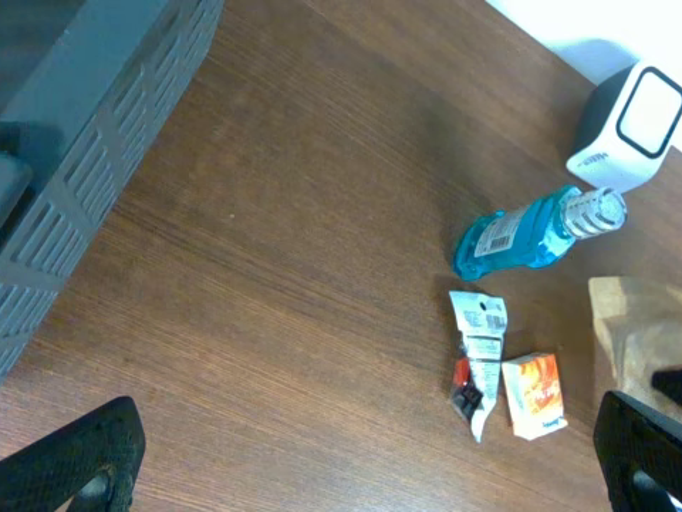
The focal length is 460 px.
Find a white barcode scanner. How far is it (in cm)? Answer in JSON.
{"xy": [637, 101], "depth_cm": 49.7}
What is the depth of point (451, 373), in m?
0.453
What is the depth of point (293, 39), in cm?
44.1
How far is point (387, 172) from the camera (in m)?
0.458
